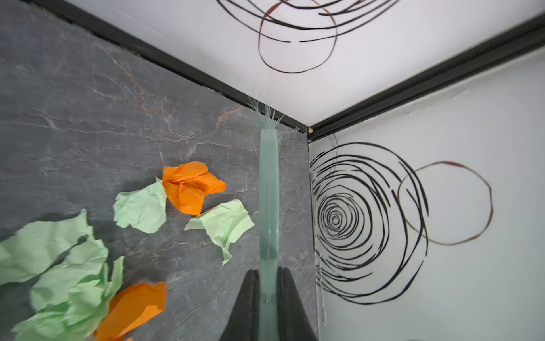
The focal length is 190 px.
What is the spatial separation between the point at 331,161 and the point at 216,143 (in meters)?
0.300

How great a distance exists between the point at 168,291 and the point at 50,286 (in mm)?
103

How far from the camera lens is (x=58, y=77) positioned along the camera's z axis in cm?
20.1

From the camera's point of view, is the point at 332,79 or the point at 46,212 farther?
the point at 332,79

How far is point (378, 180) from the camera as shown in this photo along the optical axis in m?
0.385

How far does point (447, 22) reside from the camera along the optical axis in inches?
10.04

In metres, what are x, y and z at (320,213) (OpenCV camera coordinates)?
(0.135, 0.102, 0.476)

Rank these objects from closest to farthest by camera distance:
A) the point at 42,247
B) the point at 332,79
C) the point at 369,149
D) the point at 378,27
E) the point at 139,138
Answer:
the point at 42,247 < the point at 139,138 < the point at 378,27 < the point at 332,79 < the point at 369,149

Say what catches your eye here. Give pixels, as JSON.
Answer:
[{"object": "pale green brush", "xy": [268, 192]}]

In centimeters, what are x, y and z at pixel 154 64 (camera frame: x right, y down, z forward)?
(-16.0, -14.2, 27.4)

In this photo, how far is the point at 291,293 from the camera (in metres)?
0.074

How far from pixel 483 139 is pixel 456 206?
0.101m

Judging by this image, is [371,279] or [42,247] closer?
[42,247]

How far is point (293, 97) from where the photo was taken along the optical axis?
402 millimetres

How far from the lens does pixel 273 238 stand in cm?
8.6

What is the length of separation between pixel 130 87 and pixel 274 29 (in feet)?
0.678

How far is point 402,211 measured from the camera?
13.53 inches

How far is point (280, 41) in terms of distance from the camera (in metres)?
0.288
